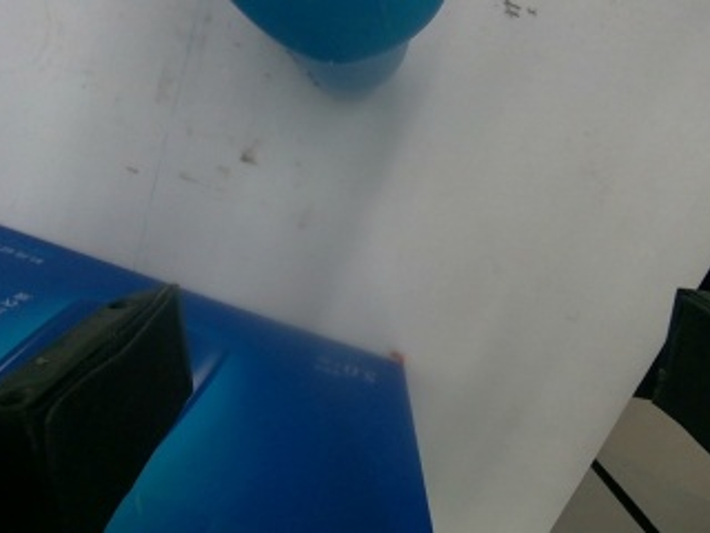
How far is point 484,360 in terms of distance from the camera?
27.5cm

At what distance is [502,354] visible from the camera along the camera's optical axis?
0.274 meters

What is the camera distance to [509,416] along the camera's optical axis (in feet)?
0.938

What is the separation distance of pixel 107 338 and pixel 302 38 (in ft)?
0.213

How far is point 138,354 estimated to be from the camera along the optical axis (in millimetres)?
79

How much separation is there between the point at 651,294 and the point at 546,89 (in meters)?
0.129

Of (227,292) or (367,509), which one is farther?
(227,292)

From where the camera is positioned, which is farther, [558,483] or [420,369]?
[558,483]

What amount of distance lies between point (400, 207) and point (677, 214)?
15.0 centimetres

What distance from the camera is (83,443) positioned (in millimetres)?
65

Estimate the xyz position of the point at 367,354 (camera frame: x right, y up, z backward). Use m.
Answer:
(0.007, -0.049, -0.268)

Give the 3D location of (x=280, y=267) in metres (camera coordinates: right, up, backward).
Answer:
(-0.039, -0.001, -0.259)

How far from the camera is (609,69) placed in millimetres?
230

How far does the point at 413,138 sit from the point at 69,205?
0.583ft

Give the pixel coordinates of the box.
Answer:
[269,445]

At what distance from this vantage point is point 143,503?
0.132 m

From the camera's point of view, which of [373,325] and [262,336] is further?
[373,325]

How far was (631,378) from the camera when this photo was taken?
0.915ft
